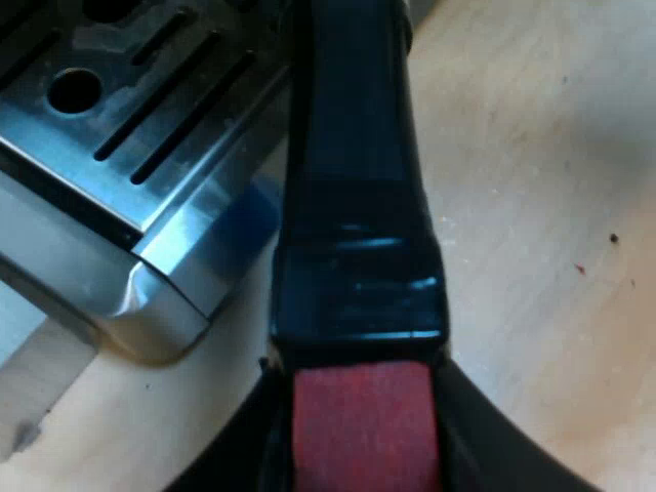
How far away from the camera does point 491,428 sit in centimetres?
8.7

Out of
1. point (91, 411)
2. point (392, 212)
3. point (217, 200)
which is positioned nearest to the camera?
point (392, 212)

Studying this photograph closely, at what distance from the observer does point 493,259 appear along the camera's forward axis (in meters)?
0.266

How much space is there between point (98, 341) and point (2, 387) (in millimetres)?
45

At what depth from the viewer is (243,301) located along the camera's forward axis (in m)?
0.254

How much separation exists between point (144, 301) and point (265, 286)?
65 millimetres

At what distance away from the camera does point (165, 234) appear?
0.205 metres

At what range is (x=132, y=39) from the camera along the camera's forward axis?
0.763 feet

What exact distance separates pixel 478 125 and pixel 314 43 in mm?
196

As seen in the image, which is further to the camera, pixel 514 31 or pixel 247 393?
pixel 514 31

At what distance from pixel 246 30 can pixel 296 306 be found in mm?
178

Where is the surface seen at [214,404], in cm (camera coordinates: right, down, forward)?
(-4.6, 5.5, 23.9)

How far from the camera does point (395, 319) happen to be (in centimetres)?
8.9

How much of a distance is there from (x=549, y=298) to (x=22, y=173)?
8.12 inches

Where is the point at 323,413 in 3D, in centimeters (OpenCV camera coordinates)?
(-0.2, 2.1, 8.6)

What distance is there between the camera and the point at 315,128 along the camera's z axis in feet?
0.338

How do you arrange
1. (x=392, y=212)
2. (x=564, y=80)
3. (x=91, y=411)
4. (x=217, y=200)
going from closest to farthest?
(x=392, y=212), (x=217, y=200), (x=91, y=411), (x=564, y=80)

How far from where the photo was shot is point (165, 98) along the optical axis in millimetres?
223

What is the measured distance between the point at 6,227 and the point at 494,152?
203 mm

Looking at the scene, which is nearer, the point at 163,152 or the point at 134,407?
the point at 163,152

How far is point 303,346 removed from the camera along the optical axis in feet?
0.286

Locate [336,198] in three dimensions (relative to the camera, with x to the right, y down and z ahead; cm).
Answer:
(0.0, -1.0, 9.7)
